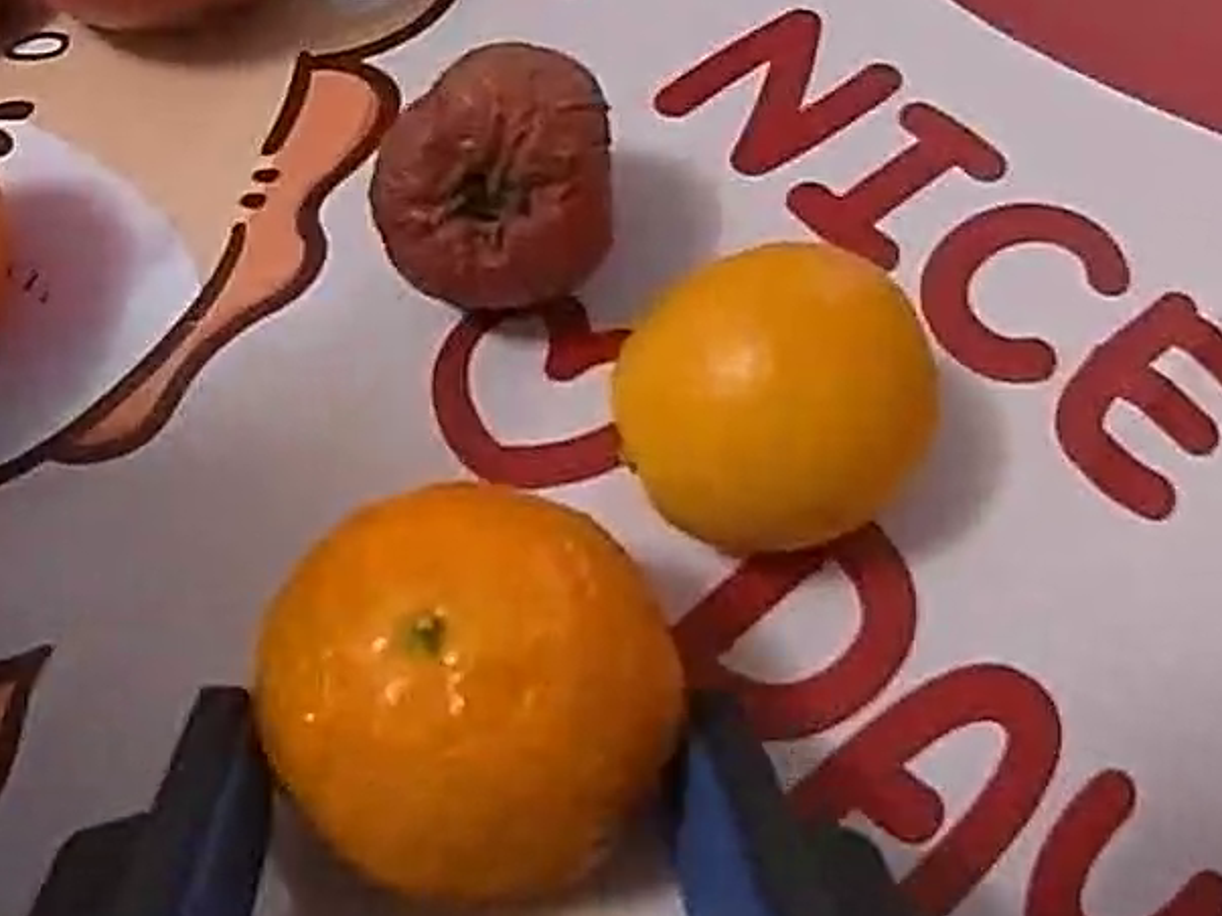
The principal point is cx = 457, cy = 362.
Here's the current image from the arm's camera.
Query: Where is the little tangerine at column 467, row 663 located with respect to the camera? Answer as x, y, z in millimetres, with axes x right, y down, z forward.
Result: (0, 22, 102)
